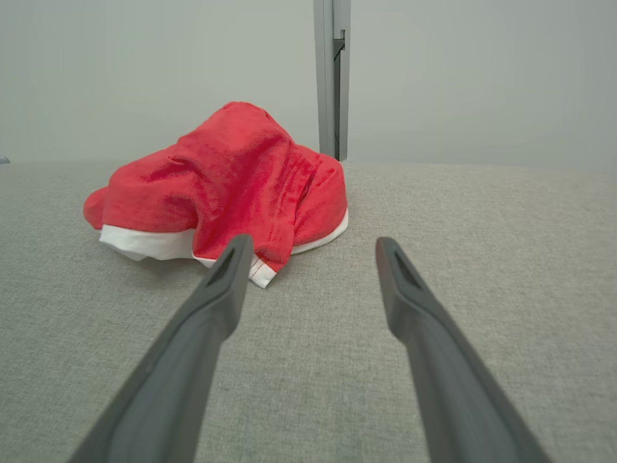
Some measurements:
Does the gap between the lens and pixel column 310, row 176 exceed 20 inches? No
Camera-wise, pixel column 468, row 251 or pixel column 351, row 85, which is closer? pixel column 468, row 251
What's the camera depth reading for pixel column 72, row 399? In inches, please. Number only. 6.7
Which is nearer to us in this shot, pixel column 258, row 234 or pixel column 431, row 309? pixel column 431, row 309
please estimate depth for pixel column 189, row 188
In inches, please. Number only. 7.9
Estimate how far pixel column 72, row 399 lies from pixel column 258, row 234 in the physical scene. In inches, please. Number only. 5.4
